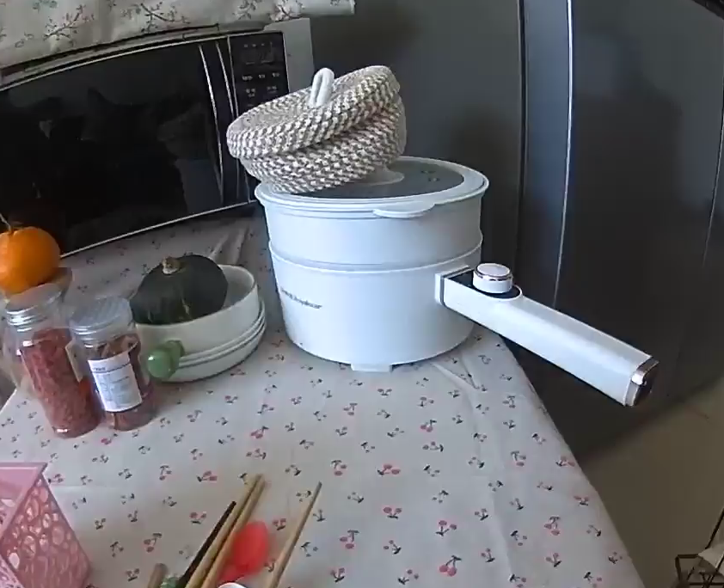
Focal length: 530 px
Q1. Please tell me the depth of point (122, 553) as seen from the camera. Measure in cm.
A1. 33.1 centimeters

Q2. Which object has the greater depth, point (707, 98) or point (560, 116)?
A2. point (707, 98)

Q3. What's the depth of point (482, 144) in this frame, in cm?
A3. 65.6 centimeters

